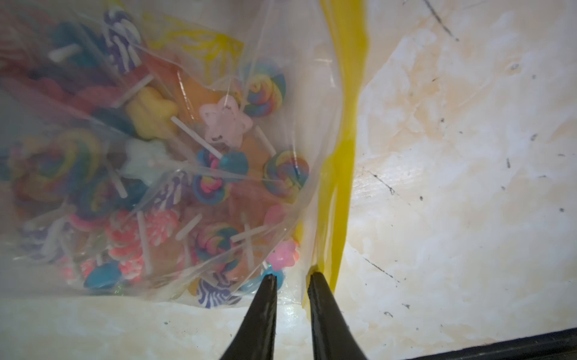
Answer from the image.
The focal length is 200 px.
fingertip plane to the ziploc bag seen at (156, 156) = 0.032 meters
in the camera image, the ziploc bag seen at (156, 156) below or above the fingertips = Above
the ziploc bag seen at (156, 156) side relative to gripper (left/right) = Left
